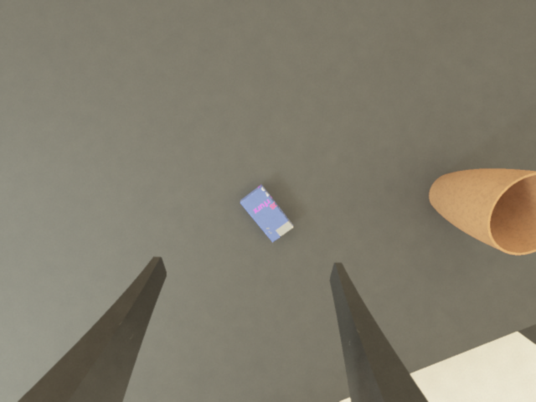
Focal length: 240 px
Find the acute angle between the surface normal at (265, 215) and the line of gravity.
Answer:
0°
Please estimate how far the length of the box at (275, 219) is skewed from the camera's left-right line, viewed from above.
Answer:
53°
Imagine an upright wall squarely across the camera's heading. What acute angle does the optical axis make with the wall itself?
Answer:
14°
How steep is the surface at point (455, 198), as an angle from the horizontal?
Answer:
84°
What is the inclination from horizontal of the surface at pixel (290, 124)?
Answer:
0°
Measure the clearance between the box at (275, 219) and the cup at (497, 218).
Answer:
6 inches
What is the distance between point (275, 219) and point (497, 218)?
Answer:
8 inches
